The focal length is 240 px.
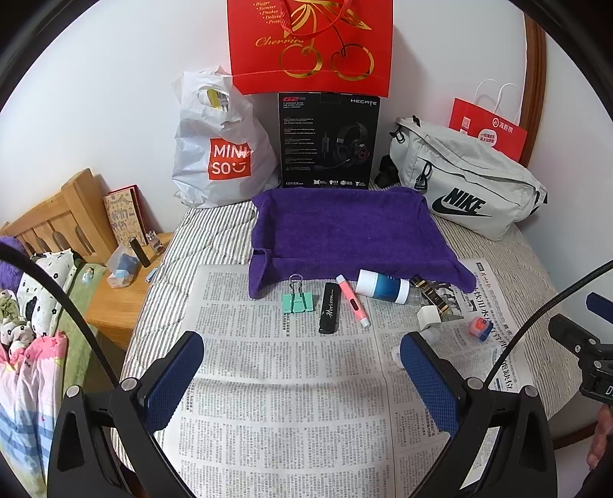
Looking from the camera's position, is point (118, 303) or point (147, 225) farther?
point (147, 225)

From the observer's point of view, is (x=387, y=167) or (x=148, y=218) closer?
(x=387, y=167)

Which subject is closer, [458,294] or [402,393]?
[402,393]

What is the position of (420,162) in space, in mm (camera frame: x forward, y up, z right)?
(417, 217, 247)

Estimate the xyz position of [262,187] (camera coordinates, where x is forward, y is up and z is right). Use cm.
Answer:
(50.7, 17.8, -9.1)

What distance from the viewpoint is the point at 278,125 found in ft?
1.490

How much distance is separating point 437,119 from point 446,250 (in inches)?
16.00

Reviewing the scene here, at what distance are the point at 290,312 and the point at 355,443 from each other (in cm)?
19.2

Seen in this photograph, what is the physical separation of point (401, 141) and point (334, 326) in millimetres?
441

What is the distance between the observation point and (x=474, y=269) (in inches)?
14.15

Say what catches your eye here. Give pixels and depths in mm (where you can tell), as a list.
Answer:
- white Miniso bag [218, 153]: 401 mm
- wooden side table [118, 306]: 519 mm
- black stick [330, 312]: 310 mm
- pink pen [353, 300]: 318 mm
- purple cloth tray [345, 234]: 426 mm
- red cherry bag [310, 46]

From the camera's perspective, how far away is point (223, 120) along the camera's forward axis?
315 mm

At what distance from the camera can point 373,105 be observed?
388mm

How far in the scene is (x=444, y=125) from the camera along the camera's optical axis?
0.478m

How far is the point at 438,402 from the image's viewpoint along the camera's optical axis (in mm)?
67

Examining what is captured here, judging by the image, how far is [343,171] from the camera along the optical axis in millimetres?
509

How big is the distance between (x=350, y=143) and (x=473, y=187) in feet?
0.945

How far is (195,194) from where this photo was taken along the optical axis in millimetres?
467
